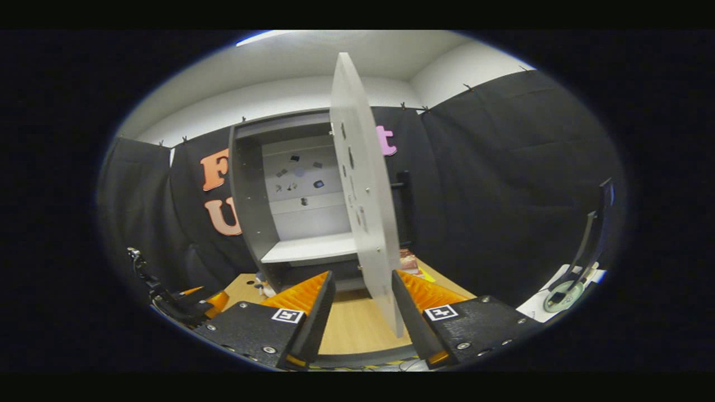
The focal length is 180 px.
**Question:** Say which is nearer to the lens: pixel [299, 239] or pixel [362, 100].
**Answer:** It's pixel [362, 100].

**Question:** What's the range from the camera to pixel [440, 133]?
**Answer:** The depth is 112.6 cm.

**Question:** Distance of pixel [452, 208] relative to pixel [299, 239]?
**Answer:** Around 101.6 cm, point to point.

**Question:** Estimate the camera's range to pixel [452, 208].
**Answer:** 113.6 cm from the camera.

**Question:** Say the depth of pixel [439, 182].
**Answer:** The camera is 120.1 cm from pixel [439, 182].

